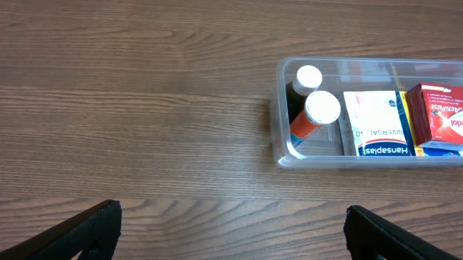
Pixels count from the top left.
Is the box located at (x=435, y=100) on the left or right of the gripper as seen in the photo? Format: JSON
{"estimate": "right"}

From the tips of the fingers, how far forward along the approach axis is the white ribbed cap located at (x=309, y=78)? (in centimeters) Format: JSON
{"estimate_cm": 19.0}

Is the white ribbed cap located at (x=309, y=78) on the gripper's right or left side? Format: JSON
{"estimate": "right"}

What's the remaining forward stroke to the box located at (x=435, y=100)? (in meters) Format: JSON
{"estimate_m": 0.235}

